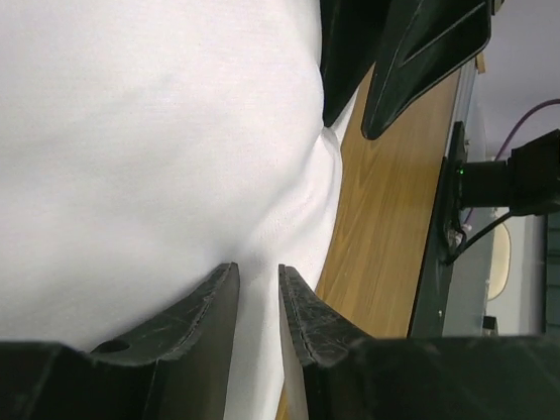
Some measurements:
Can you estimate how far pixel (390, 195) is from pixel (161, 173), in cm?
roughly 24.6 centimetres

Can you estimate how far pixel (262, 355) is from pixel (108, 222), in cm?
roughly 9.2 centimetres

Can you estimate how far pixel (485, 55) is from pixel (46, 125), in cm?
roughly 80.3 centimetres

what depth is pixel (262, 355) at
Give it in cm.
roughly 16.5 centimetres

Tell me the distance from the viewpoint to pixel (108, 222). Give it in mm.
roughly 106 millimetres

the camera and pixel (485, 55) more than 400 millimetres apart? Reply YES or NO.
YES

